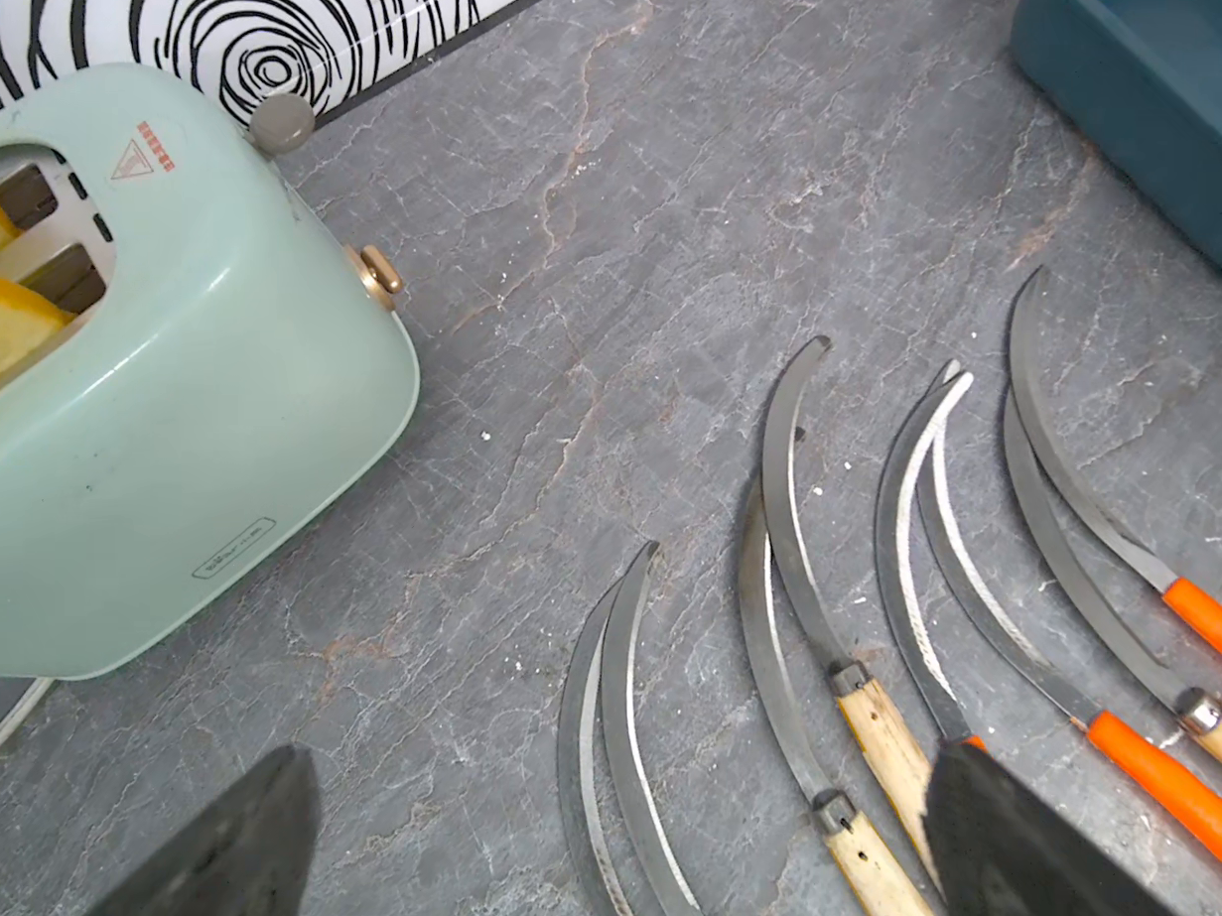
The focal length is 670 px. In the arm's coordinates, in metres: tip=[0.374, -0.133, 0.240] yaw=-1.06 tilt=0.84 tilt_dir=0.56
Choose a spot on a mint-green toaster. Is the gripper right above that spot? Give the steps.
Mint-green toaster: pixel (85, 462)
Where the gripper would land: (652, 699)
Gap right in the picture ~ -0.181 m
Gap up in the picture ~ 0.073 m
Picture right, in the arm's axes = (cos(yaw), sin(yaw)) = (cos(-1.06), sin(-1.06)) = (0.489, -0.872)
Picture up, in the arm's axes = (-sin(yaw), cos(yaw)) = (0.872, 0.489)
Move = gap right * picture right + gap up * picture up = -0.181 * (0.489, -0.872) + 0.073 * (0.872, 0.489) = (-0.025, 0.194) m
Goal = tip + move = (0.374, -0.133) + (-0.025, 0.194) = (0.349, 0.061) m
Length of the move = sqrt((-0.025)**2 + 0.194**2) = 0.196 m
Lined up (within 0.02 m)? 0.196 >= 0.02, so no
